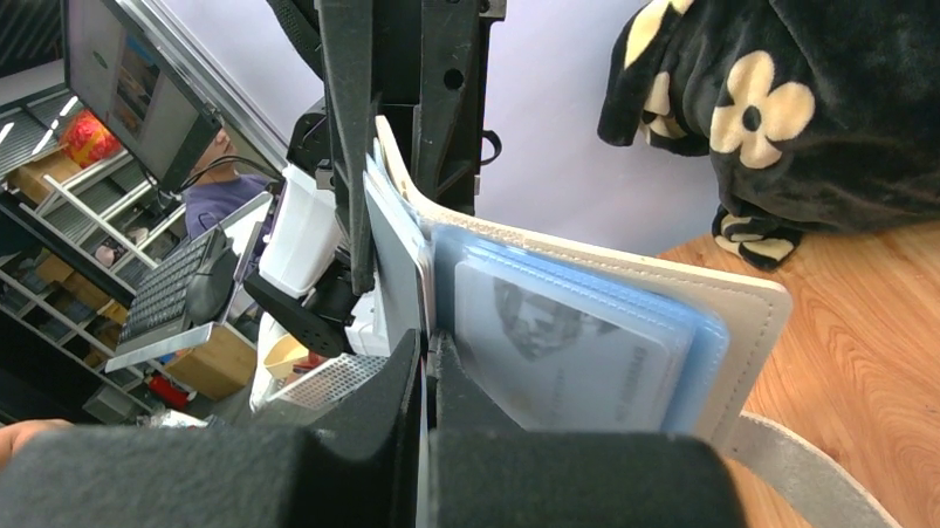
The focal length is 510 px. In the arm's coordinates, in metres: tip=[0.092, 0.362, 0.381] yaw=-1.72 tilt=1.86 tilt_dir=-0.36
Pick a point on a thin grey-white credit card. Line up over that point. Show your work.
Thin grey-white credit card: pixel (398, 264)
Where the gripper would land: (430, 344)
Gap right in the picture: about 0.003 m
Gap up in the picture: about 0.013 m
Picture right, in the arm's axes = (cos(yaw), sin(yaw)) = (cos(-1.72), sin(-1.72)) = (-0.149, -0.989)
Picture up, in the arm's axes = (-sin(yaw), cos(yaw)) = (0.989, -0.149)
Move = gap right * picture right + gap up * picture up = 0.003 * (-0.149, -0.989) + 0.013 * (0.989, -0.149) = (0.012, -0.005) m
New position = tip + move = (0.092, 0.362) + (0.012, -0.005) = (0.104, 0.357) m
Distance to move = sqrt(0.012^2 + (-0.005)^2) = 0.013 m
Lined up before the move (within 0.02 m)? 0.013 < 0.02, so yes
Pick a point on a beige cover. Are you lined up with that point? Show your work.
Beige cover: pixel (757, 310)
Where the gripper would land: (430, 344)
Gap right in the picture: about 0.076 m
Gap up in the picture: about -0.034 m, ignoring height (the point only appears above the landing spot because of the viewpoint)
Picture right, in the arm's axes = (cos(yaw), sin(yaw)) = (cos(-1.72), sin(-1.72)) = (-0.149, -0.989)
Picture up, in the arm's axes = (-sin(yaw), cos(yaw)) = (0.989, -0.149)
Move = gap right * picture right + gap up * picture up = 0.076 * (-0.149, -0.989) + (-0.034) * (0.989, -0.149) = (-0.045, -0.070) m
New position = tip + move = (0.092, 0.362) + (-0.045, -0.070) = (0.047, 0.292) m
Distance to move = sqrt((-0.045)^2 + (-0.070)^2) = 0.083 m
Lined up (within 0.02 m)? 0.083 >= 0.02, so no
